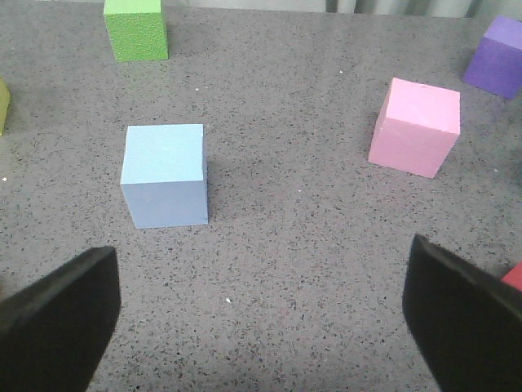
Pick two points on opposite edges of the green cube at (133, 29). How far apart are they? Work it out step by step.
Physical size ≈ 6.3 cm
Opposite edges: (107, 30), (165, 29)
Size in pixels = √((165 − 107)² + (30 − 29)²) = 58 px
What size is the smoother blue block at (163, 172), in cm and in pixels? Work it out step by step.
Physical size ≈ 8.3 cm
Opposite edges: (162, 126), (165, 226)
Size in pixels = √((165 − 162)² + (226 − 126)²) = 100 px
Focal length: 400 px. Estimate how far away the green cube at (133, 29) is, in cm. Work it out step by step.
Distance = focal length × physical size / size in pixels = 400 × 6.3 / 58 = 43.4 cm
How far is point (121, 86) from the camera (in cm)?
45.2
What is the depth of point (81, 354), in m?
0.08
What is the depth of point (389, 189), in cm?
37.3
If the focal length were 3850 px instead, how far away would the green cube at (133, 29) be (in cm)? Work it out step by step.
Distance = focal length × physical size / size in pixels = 3850 × 6.3 / 58 = 418.2 cm
